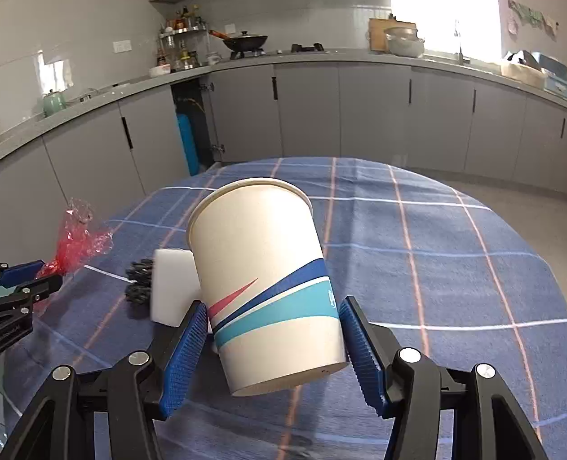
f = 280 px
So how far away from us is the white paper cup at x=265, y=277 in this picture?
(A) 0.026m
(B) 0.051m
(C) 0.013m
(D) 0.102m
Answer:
(D) 0.102m
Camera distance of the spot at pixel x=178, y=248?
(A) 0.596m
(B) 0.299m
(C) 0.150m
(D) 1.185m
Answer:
(B) 0.299m
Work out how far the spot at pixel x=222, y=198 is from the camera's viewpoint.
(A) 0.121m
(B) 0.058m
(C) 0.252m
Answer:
(A) 0.121m
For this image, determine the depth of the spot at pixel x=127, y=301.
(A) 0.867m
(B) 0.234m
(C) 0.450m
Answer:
(B) 0.234m
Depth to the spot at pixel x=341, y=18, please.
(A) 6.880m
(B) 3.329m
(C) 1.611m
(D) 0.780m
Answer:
(C) 1.611m
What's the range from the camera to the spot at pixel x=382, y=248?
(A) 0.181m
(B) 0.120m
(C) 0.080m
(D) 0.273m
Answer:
(D) 0.273m
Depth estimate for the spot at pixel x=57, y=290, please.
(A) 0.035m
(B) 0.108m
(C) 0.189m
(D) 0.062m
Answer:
(C) 0.189m
